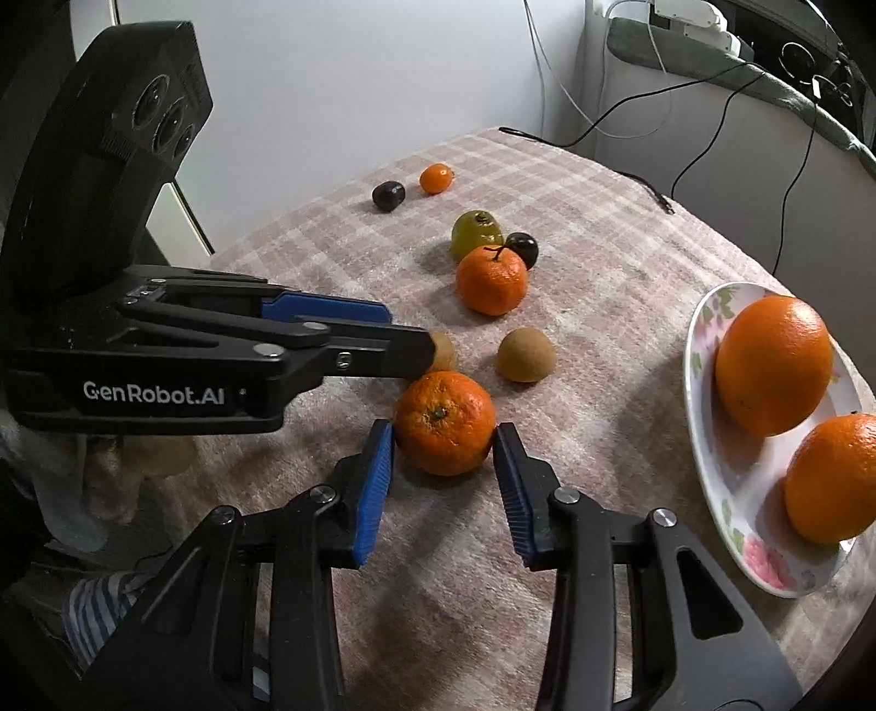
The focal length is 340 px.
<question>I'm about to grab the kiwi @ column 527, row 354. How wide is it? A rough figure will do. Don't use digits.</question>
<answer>One inch.</answer>
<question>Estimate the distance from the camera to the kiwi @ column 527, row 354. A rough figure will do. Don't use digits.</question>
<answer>Six inches.</answer>
